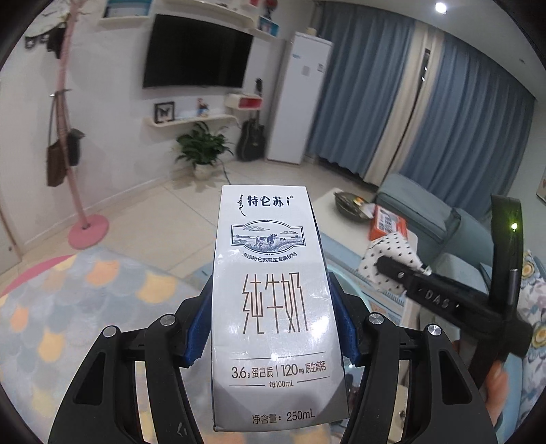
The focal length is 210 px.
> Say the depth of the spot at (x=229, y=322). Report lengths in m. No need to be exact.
0.09 m.
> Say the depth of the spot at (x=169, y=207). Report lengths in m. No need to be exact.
1.51 m.
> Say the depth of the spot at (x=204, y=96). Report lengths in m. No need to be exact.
1.60 m.
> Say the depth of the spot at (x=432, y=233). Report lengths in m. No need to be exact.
1.35 m.
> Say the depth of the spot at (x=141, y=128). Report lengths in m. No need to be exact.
1.28 m.
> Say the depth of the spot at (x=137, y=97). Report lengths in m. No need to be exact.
1.10 m.
